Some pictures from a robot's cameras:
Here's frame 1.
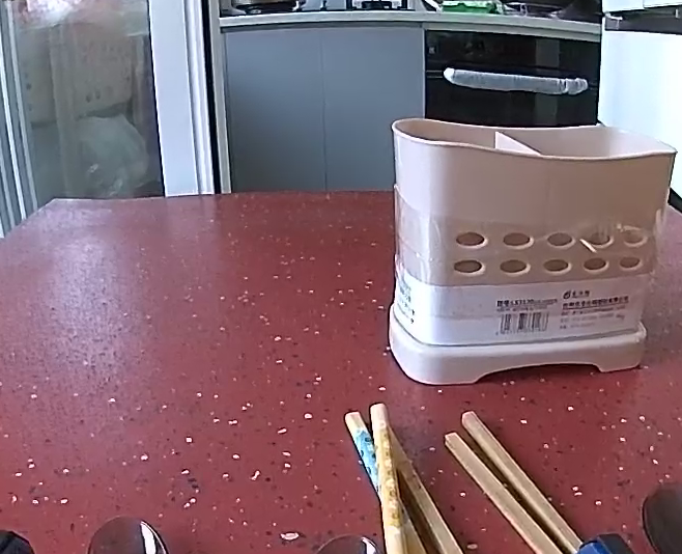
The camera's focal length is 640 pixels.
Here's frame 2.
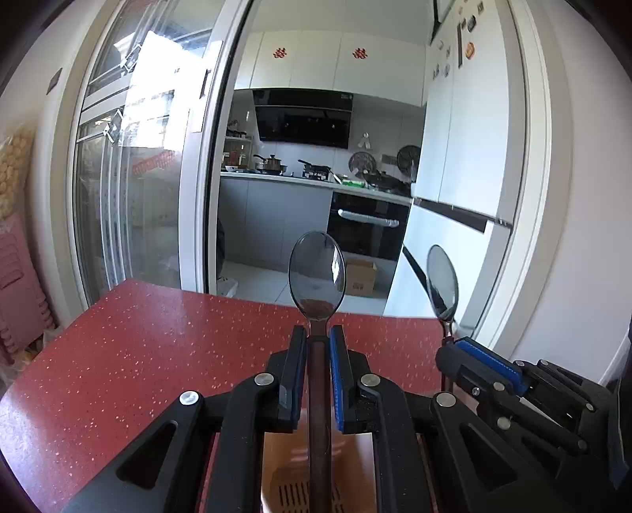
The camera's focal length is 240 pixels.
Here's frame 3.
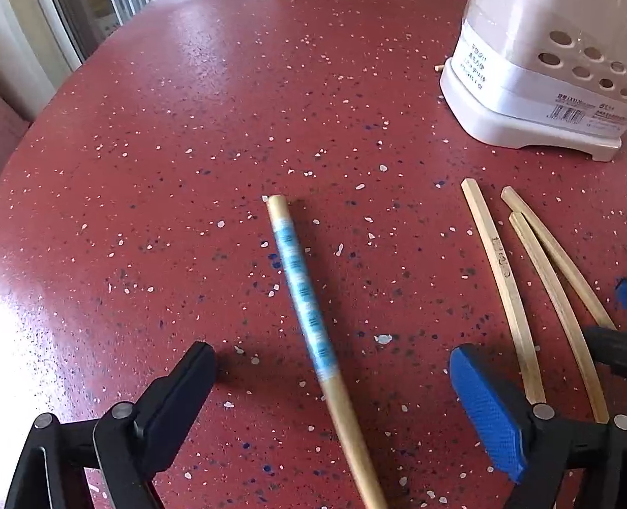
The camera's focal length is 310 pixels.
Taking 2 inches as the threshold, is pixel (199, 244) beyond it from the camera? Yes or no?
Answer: Yes.
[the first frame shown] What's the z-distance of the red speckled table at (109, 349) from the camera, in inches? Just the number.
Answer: 15.1
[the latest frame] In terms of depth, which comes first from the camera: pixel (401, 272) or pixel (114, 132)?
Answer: pixel (401, 272)
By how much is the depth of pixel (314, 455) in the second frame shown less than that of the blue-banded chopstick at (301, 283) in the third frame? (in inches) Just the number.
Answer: 1.6
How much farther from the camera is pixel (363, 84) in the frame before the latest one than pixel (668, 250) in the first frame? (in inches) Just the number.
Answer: 38.3
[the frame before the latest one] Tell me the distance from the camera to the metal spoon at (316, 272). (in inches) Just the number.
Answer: 5.1
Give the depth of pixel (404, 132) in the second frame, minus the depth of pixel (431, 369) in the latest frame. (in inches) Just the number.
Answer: 72.3
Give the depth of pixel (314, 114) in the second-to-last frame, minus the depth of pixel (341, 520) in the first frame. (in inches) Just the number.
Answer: 64.2
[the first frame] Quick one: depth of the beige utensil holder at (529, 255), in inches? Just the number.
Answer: 12.5
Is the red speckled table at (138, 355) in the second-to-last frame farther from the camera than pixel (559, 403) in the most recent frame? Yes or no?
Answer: Yes.
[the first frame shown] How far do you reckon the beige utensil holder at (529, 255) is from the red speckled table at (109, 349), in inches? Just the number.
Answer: 10.1
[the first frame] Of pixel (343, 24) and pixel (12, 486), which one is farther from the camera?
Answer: pixel (343, 24)
